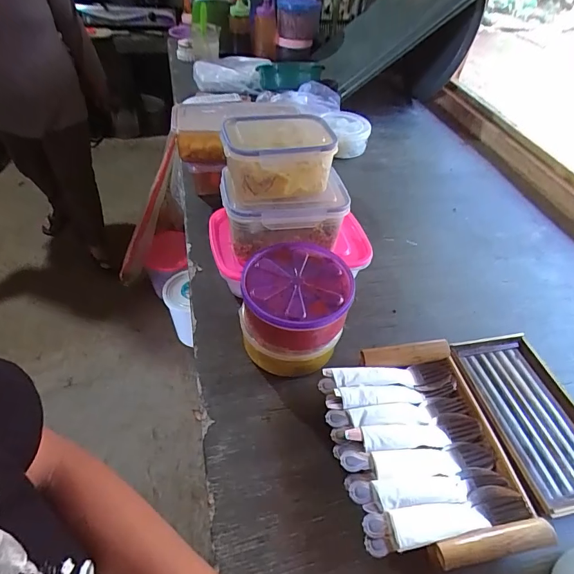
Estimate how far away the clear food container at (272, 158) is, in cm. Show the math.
Edges: (222, 147), (338, 147)
Actual span: about 15.8 cm
Span in pixels = 338 - 222 = 116 px
Focal length: about 400 px
Distance from the camera = focal length * actual span / span in pixels = 400 * 15.8 / 116 = 54.5 cm
